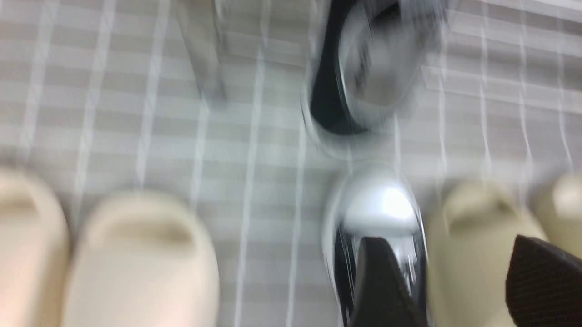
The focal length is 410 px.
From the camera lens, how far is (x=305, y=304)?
0.37m

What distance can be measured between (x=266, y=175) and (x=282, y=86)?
89 millimetres

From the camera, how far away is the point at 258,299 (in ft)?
1.20

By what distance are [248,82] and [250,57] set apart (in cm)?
2.5

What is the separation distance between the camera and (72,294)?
0.29m

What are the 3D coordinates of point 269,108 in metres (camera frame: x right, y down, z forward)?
(-0.022, -0.058, 0.393)

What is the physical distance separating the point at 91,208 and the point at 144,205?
44 mm

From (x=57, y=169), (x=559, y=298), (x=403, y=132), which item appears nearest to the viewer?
(x=559, y=298)

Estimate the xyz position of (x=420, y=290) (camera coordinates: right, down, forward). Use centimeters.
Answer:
(12.0, 11.5, 38.9)

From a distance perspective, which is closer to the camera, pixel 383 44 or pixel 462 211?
pixel 383 44

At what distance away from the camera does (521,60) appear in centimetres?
45.3

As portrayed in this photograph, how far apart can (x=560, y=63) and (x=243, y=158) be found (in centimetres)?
37.2

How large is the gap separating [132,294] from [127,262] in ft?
0.08

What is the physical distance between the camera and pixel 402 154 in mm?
411

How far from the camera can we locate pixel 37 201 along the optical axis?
328 mm

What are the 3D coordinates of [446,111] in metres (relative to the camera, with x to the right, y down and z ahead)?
(0.160, -0.059, 0.427)

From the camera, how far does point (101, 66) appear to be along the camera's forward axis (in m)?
0.37

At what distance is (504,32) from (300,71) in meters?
0.24

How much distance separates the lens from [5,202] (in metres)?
0.32

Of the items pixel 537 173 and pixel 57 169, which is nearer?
pixel 57 169

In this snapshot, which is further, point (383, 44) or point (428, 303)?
point (428, 303)

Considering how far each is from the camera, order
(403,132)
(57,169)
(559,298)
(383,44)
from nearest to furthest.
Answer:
1. (559,298)
2. (383,44)
3. (57,169)
4. (403,132)

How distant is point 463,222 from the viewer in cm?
38.1
